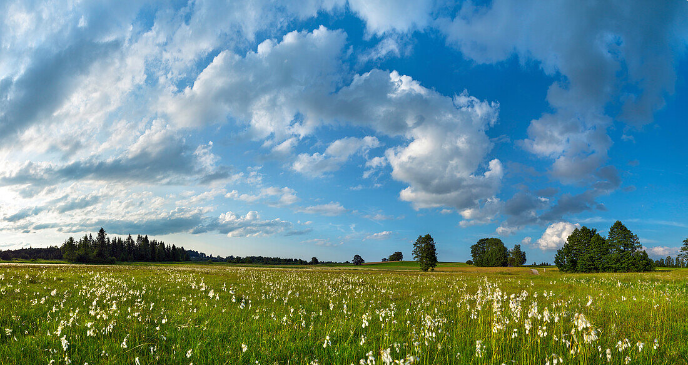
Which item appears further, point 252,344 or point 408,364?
point 252,344

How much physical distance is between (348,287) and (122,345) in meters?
11.0

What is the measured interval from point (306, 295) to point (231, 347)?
24.6 feet

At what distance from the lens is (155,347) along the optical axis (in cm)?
589

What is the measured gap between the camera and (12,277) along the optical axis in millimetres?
19562

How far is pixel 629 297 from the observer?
13.9 meters

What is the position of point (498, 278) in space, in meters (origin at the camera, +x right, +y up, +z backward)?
(14.49, -9.05, -29.53)

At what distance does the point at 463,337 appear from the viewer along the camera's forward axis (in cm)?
661

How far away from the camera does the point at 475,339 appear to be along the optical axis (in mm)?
6695

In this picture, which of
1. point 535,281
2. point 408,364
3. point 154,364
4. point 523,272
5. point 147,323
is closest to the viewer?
point 408,364

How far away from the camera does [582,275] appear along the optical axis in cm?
3800

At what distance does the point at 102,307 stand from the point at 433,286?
1639 cm

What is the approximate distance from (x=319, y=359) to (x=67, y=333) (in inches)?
232

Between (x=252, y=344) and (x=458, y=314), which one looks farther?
(x=458, y=314)

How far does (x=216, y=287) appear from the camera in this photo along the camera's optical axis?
54.4ft

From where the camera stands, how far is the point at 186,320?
26.8 ft

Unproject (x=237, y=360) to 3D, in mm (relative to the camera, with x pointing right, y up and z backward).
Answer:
(-1892, -3181, -5609)

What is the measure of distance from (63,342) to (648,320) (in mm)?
14329

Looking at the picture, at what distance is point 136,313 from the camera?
6996 mm

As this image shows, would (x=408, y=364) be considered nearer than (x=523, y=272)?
Yes

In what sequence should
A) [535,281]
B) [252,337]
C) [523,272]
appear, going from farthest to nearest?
[523,272], [535,281], [252,337]

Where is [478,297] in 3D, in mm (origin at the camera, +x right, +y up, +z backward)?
(4155, -3545, -9734)

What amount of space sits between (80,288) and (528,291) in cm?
2263
